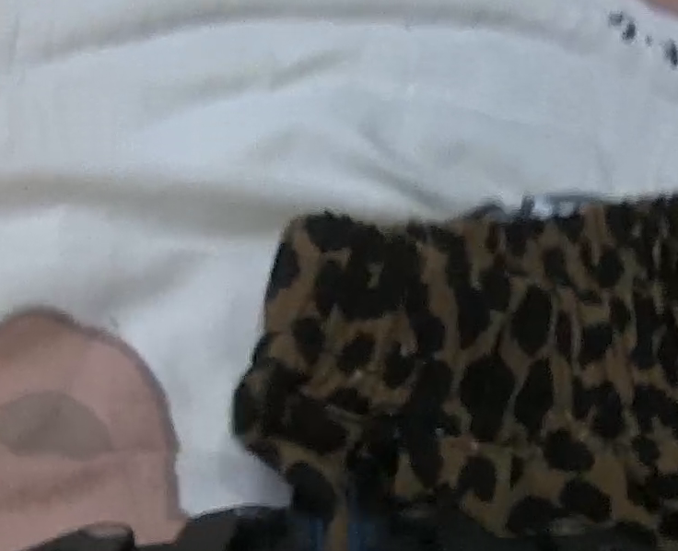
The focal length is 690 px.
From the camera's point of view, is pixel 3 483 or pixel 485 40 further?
pixel 485 40

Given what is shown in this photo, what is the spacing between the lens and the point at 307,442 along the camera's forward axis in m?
0.15

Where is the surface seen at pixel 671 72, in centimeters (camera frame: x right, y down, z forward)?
(13.8, -8.6, 25.0)

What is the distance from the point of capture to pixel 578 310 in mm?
195

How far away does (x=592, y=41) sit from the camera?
243 millimetres

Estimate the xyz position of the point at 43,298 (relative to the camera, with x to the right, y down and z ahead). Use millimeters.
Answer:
(-75, 5, 161)

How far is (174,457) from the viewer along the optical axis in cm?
15.3

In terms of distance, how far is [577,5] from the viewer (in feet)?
0.81

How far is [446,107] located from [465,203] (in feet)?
0.12

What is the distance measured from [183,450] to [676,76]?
23.7 centimetres

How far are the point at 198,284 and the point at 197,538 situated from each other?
0.09m

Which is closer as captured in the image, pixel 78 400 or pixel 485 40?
pixel 78 400

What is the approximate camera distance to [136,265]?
0.557 ft

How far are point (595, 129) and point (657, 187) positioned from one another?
31mm

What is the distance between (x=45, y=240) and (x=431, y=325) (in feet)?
0.34

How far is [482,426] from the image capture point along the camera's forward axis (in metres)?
0.17

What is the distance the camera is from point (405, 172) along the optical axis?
0.652ft

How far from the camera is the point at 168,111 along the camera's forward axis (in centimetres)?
18.8

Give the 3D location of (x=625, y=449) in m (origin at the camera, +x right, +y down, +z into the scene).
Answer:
(0.087, 0.052, 0.188)

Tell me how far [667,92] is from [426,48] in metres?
0.10
